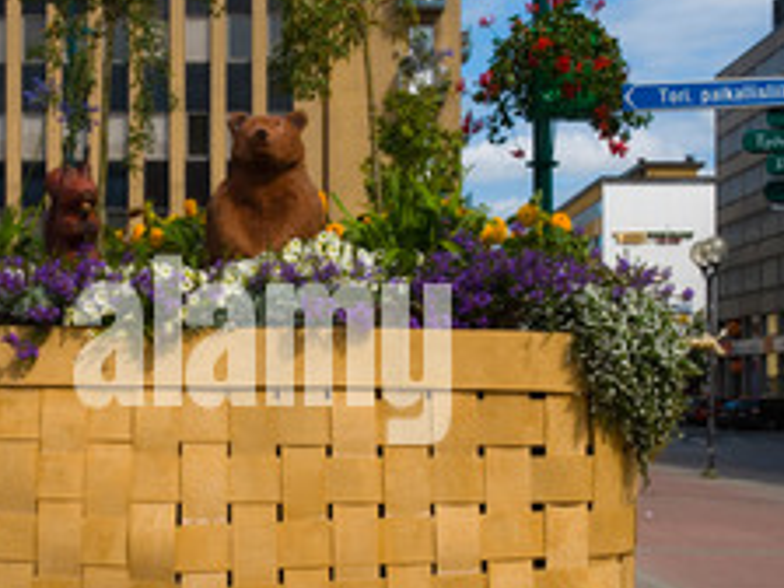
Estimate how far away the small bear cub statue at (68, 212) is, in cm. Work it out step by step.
Opposite edges: (71, 164), (71, 259)
Actual span ~ 33.2 cm
Span in the image = 259 - 164 = 95 px
Focal length ~ 1560 px
Distance from the camera = focal length * actual span / span in the image = 1560 * 33.2 / 95 = 545.2 cm
